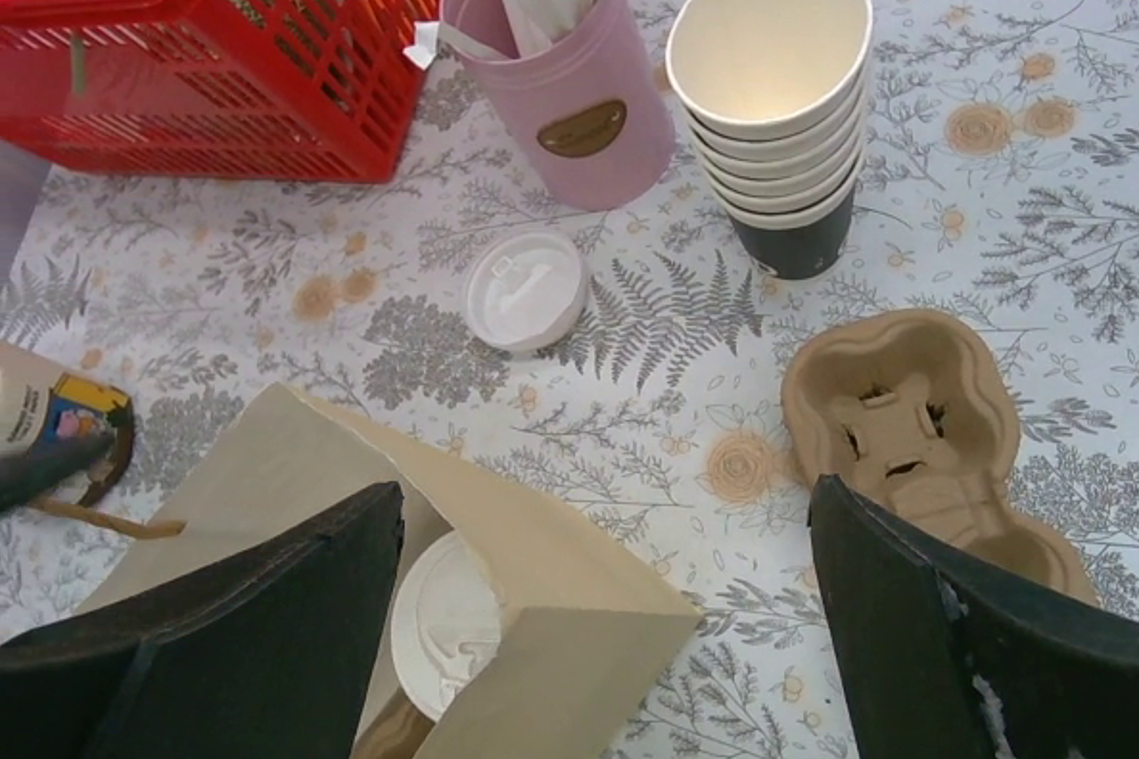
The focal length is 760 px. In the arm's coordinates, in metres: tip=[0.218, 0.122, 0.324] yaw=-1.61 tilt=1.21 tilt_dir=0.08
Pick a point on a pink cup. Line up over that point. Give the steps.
Pink cup: at (580, 104)
Going straight down, the gripper lands at: (778, 602)
Error right in the picture ≈ -0.083 m
Error up in the picture ≈ 0.278 m
Picture right, in the arm's axes = (cos(yaw), sin(yaw)) = (cos(-1.61), sin(-1.61)) = (-0.039, -0.999)
Picture up, in the arm's axes = (-sin(yaw), cos(yaw)) = (0.999, -0.039)
Move = error right * picture right + error up * picture up = -0.083 * (-0.039, -0.999) + 0.278 * (0.999, -0.039) = (0.281, 0.072) m
Target = tip + move = (0.218, 0.122) + (0.281, 0.072) = (0.499, 0.194) m
Distance to move = sqrt(0.281^2 + 0.072^2) = 0.290 m
Lined up before the move (within 0.02 m)? 0.290 >= 0.02, so no
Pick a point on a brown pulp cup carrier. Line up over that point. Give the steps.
Brown pulp cup carrier: at (900, 407)
Going straight down, the gripper lands at: (778, 602)
Error right in the picture ≈ 0.077 m
Error up in the picture ≈ 0.102 m
Picture right, in the arm's axes = (cos(yaw), sin(yaw)) = (cos(-1.61), sin(-1.61)) = (-0.039, -0.999)
Picture up, in the arm's axes = (-sin(yaw), cos(yaw)) = (0.999, -0.039)
Move = error right * picture right + error up * picture up = 0.077 * (-0.039, -0.999) + 0.102 * (0.999, -0.039) = (0.099, -0.081) m
Target = tip + move = (0.218, 0.122) + (0.099, -0.081) = (0.317, 0.041) m
Distance to move = sqrt(0.099^2 + (-0.081)^2) = 0.128 m
Lined up before the move (within 0.02 m)? 0.128 >= 0.02, so no
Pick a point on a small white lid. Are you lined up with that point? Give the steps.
Small white lid: at (524, 296)
Going straight down, the gripper lands at: (778, 602)
Error right in the picture ≈ -0.159 m
Error up in the picture ≈ 0.212 m
Picture right, in the arm's axes = (cos(yaw), sin(yaw)) = (cos(-1.61), sin(-1.61)) = (-0.039, -0.999)
Picture up, in the arm's axes = (-sin(yaw), cos(yaw)) = (0.999, -0.039)
Move = error right * picture right + error up * picture up = -0.159 * (-0.039, -0.999) + 0.212 * (0.999, -0.039) = (0.218, 0.151) m
Target = tip + move = (0.218, 0.122) + (0.218, 0.151) = (0.436, 0.273) m
Distance to move = sqrt(0.218^2 + 0.151^2) = 0.265 m
Lined up (within 0.02 m)? 0.265 >= 0.02, so no
